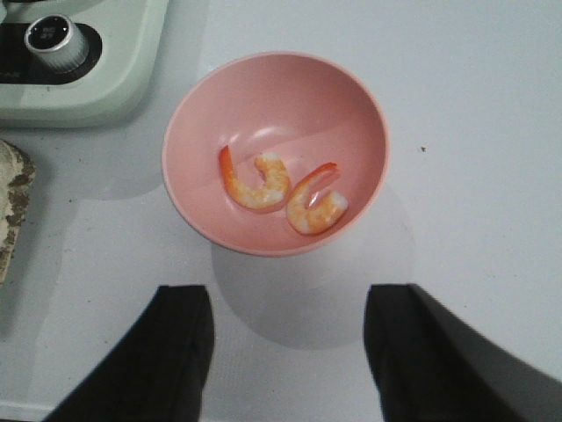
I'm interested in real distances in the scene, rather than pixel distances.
The distance of pixel 511,377 from pixel 21,296 is about 31.3 cm.
Pixel 378,240 sits 29.1 cm from the camera.
The estimated depth of pixel 449,286 from the camera is 27.6 cm.
Between pixel 511,377 and pixel 540,122, the nearer to the camera turns out to be pixel 511,377.
Pixel 540,122 lies at a distance from pixel 313,184 of about 17.3 cm.
The range from the camera to pixel 313,184 is 29.7 cm.
Pixel 497,291 is at a depth of 27.3 cm.
